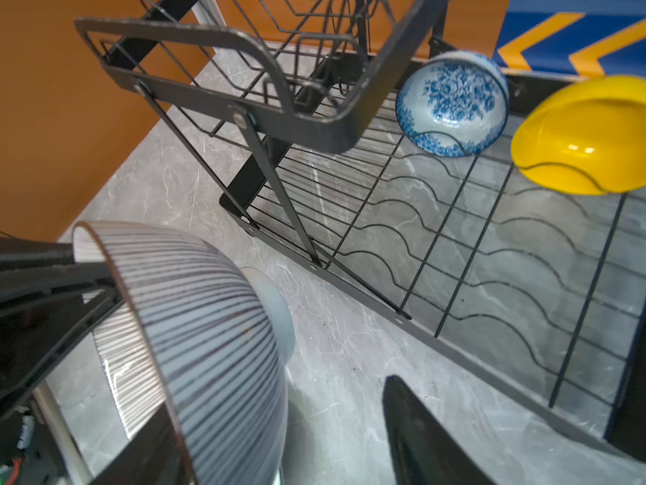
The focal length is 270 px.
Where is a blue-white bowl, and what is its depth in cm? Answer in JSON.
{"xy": [453, 105], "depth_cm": 33.8}
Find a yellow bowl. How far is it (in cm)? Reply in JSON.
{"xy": [601, 134], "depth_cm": 25.9}
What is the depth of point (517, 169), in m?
0.32
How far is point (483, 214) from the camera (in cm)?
31.0
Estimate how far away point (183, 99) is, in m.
0.15
